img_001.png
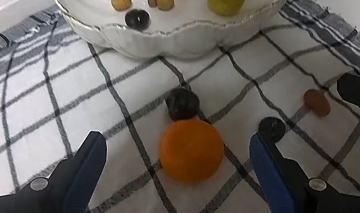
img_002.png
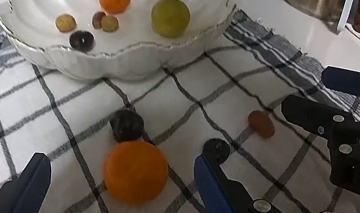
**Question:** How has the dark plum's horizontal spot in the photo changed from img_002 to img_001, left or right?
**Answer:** right

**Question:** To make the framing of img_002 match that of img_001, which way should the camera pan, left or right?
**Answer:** left

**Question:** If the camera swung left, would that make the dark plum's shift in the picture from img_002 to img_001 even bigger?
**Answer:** yes

